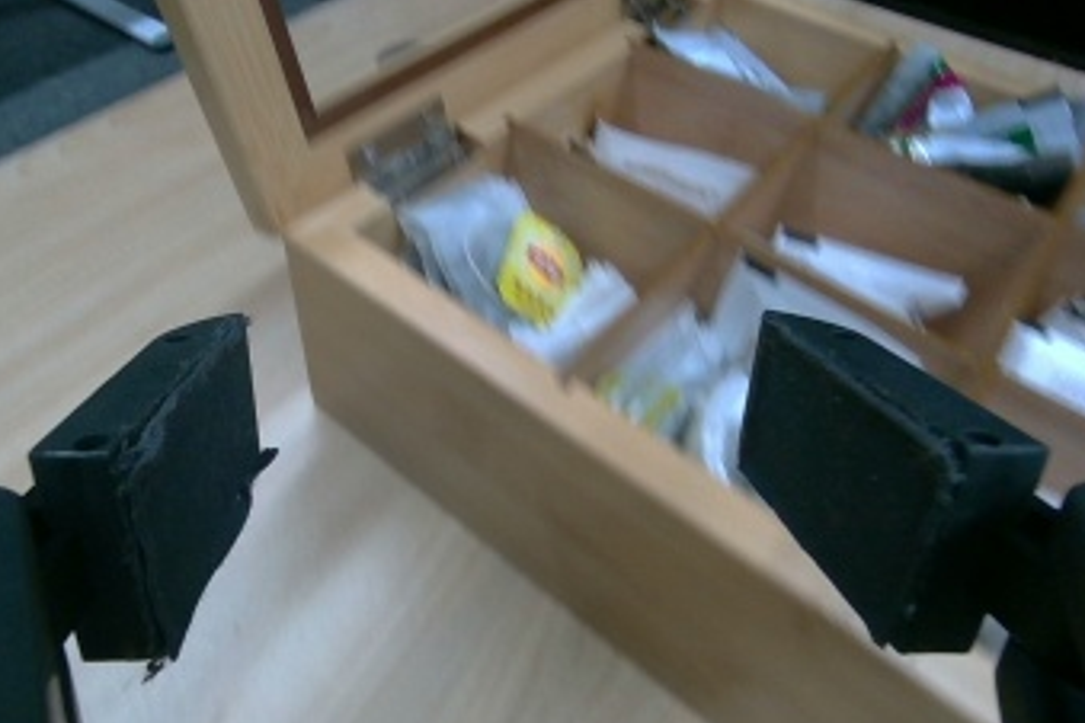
**Question:** Suppose a straight sweep across the picture passes the yellow-labelled sachet near column 542, row 263 and then the lid near column 302, row 97. Does it end on the right or left side?
Options: right | left
**Answer:** left

**Question:** Which way should the wrist shift in the image, left or right, to go from hovering above the lid near column 302, row 97 to hovering above the yellow-labelled sachet near column 542, row 263?
Options: left | right
**Answer:** right

**Question:** Rotate this image 180 degrees: would the hinge near column 414, row 151 then appear lower than the yellow-labelled sachet near column 542, row 263?
Options: yes | no
**Answer:** yes

